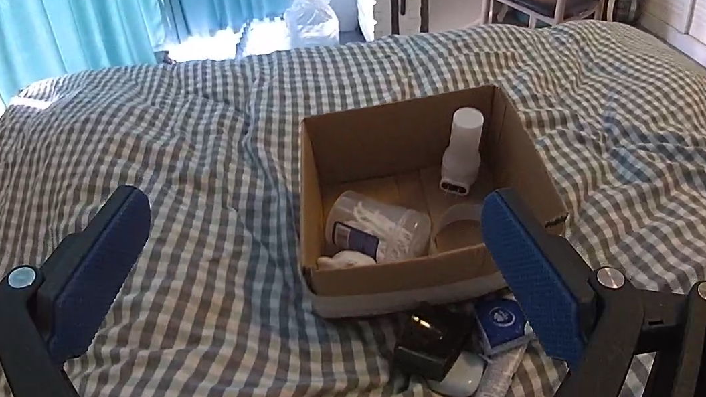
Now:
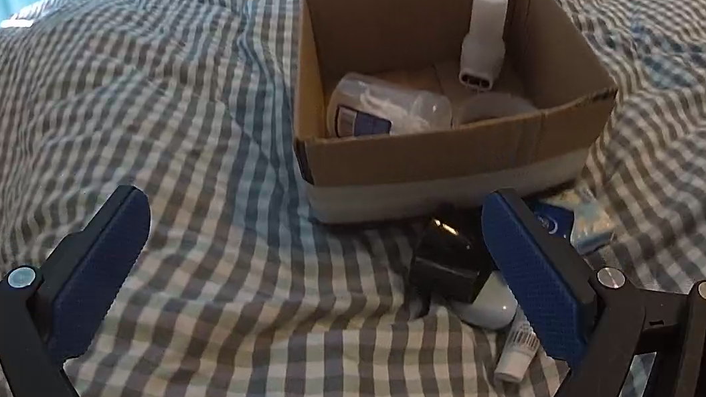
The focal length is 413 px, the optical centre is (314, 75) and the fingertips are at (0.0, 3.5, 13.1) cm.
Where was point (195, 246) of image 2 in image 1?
[223, 343]
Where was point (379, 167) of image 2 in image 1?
[369, 283]
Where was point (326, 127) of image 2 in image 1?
[325, 238]
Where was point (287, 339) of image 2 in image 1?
out of view
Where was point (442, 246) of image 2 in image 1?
[419, 338]
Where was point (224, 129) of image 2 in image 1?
[237, 236]
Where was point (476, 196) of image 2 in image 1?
[448, 296]
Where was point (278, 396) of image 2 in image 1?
out of view
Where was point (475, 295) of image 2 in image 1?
[445, 374]
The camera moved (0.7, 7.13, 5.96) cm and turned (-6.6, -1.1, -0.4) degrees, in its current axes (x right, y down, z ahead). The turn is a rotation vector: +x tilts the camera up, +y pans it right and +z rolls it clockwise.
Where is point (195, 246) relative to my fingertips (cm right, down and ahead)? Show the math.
In image 1: (223, 343)
Lens distortion: too large to triangulate
Depth by eye ≈ 23.2 cm
Right of the camera ≈ -7.4 cm
Down from the camera ≈ 10.5 cm
Offset = (right, down, depth) - fingertips = (-7.4, 10.5, 23.2) - (0.0, 3.5, 13.1) = (-7.4, 7.0, 10.1) cm
Would the fingertips close on that exact spot? no
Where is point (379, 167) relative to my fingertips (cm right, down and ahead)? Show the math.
In image 1: (369, 283)
Lens distortion: too large to triangulate
Depth by eye ≈ 24.1 cm
Right of the camera = (x - centre x) * depth / focal length = (379 - 314) * 24.1 / 413 = 3.8 cm
Down from the camera = (y - centre y) * depth / focal length = (167 - 75) * 24.1 / 413 = 5.4 cm
Offset = (right, down, depth) - fingertips = (3.8, 5.4, 24.1) - (0.0, 3.5, 13.1) = (3.8, 1.9, 11.0) cm
Would the fingertips close on that exact spot? no
